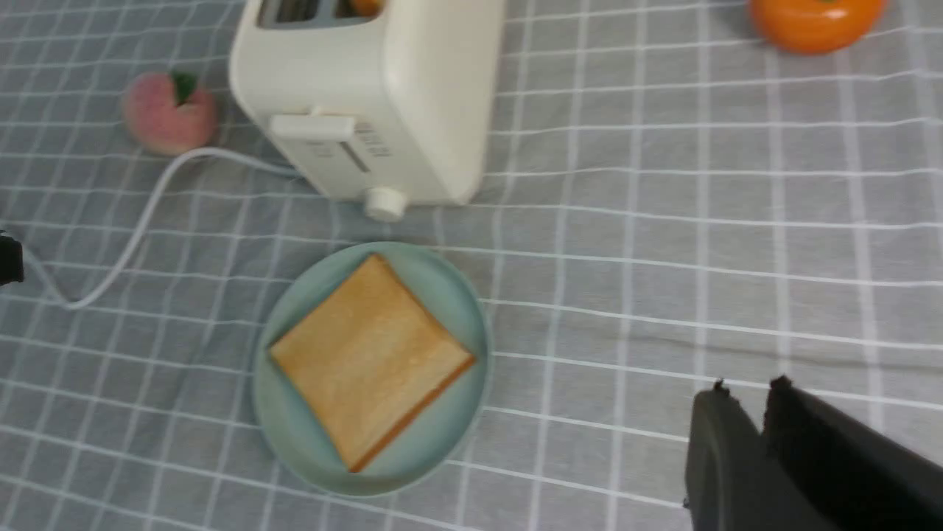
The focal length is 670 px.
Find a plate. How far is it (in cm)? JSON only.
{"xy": [427, 441], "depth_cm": 46.5}
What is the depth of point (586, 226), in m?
0.502
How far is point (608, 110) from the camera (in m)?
0.541
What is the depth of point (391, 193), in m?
0.494
